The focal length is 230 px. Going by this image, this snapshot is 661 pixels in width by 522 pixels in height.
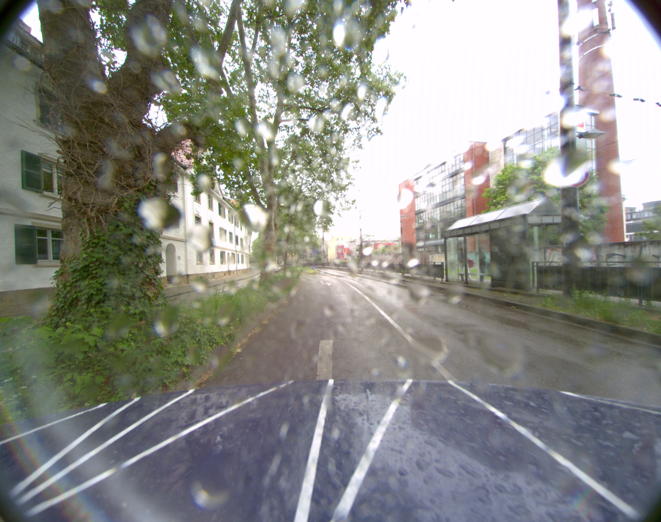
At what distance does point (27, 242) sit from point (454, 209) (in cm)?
4201

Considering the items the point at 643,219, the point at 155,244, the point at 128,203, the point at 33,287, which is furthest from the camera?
the point at 643,219

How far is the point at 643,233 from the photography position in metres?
32.4

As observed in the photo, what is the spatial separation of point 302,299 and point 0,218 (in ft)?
37.0

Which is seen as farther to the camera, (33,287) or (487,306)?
(33,287)

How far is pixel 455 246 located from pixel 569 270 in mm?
9518

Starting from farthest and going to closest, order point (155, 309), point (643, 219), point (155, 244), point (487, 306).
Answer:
1. point (643, 219)
2. point (487, 306)
3. point (155, 244)
4. point (155, 309)

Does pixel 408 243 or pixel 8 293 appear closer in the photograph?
pixel 8 293

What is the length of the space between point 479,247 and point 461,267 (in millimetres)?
2132

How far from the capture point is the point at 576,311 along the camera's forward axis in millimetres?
5552

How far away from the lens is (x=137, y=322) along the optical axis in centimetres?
310

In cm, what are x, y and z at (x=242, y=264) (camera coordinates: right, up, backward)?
(-1548, -20, -4018)

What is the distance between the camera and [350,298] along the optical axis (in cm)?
1016

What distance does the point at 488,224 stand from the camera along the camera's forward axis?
9339mm

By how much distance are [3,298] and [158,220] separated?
10421 mm

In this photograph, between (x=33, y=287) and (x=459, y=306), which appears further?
(x=33, y=287)

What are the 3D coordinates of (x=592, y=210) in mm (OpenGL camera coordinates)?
(24577, 4987, -21909)

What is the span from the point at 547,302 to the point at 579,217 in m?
24.1

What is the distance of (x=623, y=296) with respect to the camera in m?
5.48

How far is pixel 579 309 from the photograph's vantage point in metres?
5.57

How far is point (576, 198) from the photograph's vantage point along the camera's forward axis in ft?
70.4

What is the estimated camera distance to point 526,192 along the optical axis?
24266mm

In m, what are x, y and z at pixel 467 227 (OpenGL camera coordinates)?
(6.16, 1.62, -10.56)
